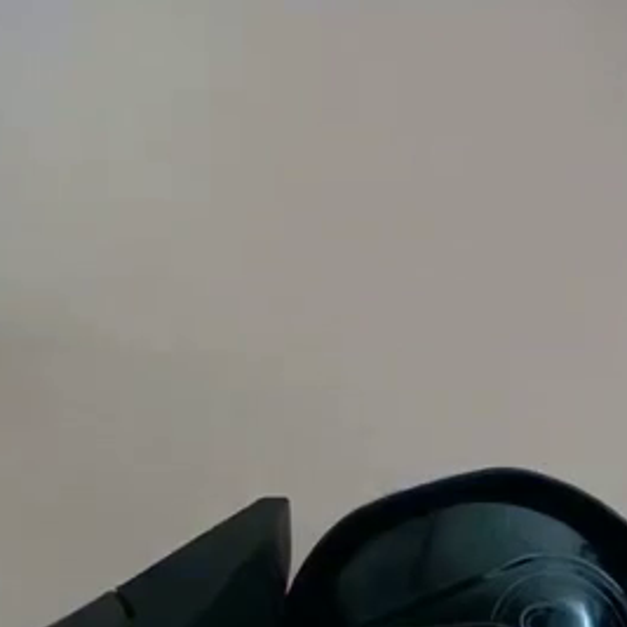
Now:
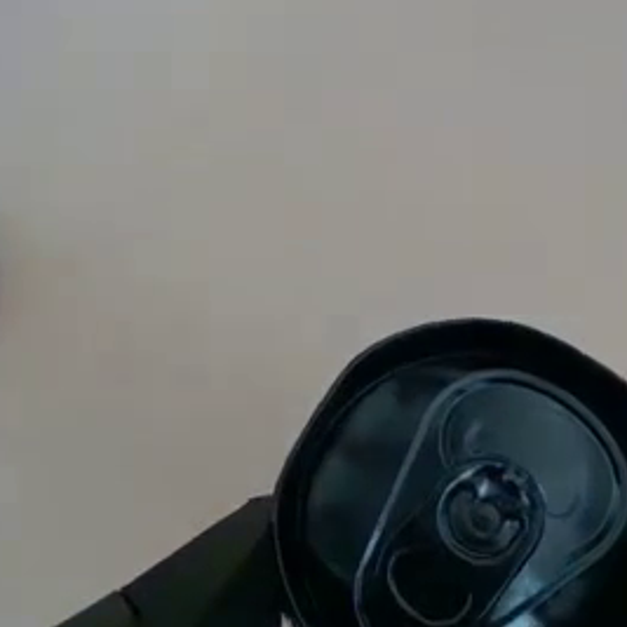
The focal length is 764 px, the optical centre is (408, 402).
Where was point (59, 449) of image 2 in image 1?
[35, 517]
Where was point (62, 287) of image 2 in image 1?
[22, 363]
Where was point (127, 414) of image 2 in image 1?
[99, 473]
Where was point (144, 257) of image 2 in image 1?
[99, 324]
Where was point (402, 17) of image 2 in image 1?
[314, 80]
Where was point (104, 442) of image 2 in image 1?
[79, 503]
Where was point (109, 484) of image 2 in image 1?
[88, 544]
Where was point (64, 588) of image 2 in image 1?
out of view
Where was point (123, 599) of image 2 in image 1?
on the gripper
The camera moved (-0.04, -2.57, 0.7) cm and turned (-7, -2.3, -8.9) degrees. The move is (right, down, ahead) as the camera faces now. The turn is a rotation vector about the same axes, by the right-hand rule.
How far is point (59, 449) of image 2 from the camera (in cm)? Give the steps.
Match in image 1: (35, 517)
Lens distortion: small
Without the rotation = (35, 517) rotated by (7, 2.3, 8.9) degrees = (69, 367)
Parallax in y = 367 − 449 = -82 px
Pixels from centre = 367 − 402 = -35 px
Depth = (focal length × move down − pixels from centre × move ahead) ÷ parallax = (764 × (-2.57) − (-35) × 0.7) ÷ (-82) = (-1963.48 − (-24.5)) ÷ (-82) = -1938.98 ÷ (-82) = 23.6 cm
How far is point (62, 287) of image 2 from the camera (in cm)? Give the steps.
Match in image 1: (22, 363)
Lens distortion: small
Without the rotation = (22, 363) rotated by (7, 2.3, 8.9) degrees = (71, 213)
Parallax in y = 213 − 287 = -74 px
Pixels from centre = 213 − 402 = -189 px
Depth = (focal length × move down − pixels from centre × move ahead) ÷ parallax = (764 × (-2.57) − (-189) × 0.7) ÷ (-74) = (-1963.48 − (-132.3)) ÷ (-74) = -1831.18 ÷ (-74) = 24.7 cm
